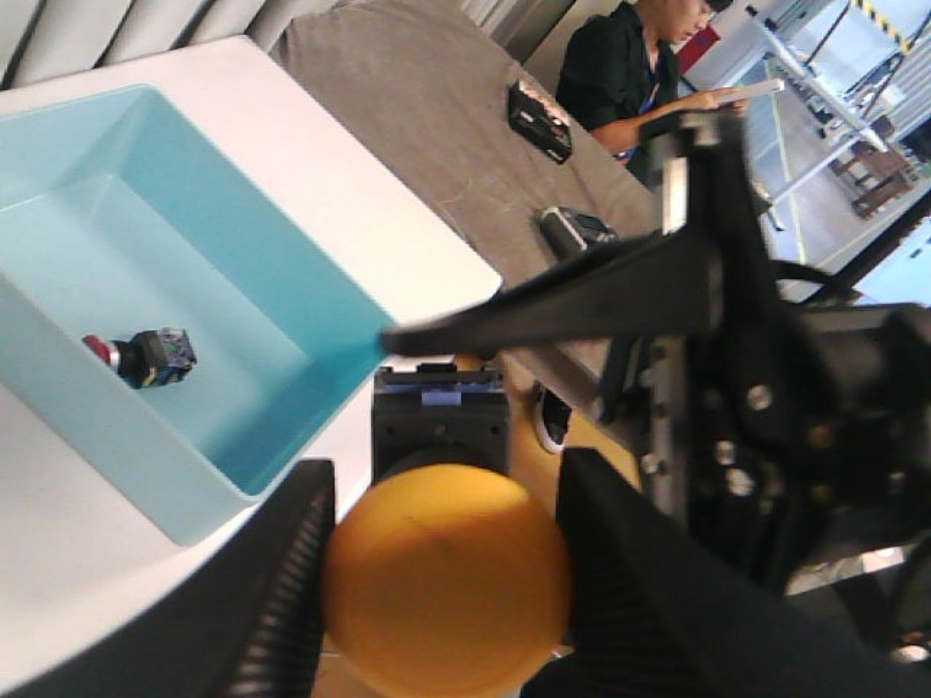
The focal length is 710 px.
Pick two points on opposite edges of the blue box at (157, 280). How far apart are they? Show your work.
True size ≈ 25.4 cm
Opposite edges: (33, 410), (250, 184)
Apparent size = √((250 - 33)² + (410 - 184)²) = 313 px
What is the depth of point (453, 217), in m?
1.02
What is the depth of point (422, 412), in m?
0.14
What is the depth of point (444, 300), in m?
0.89
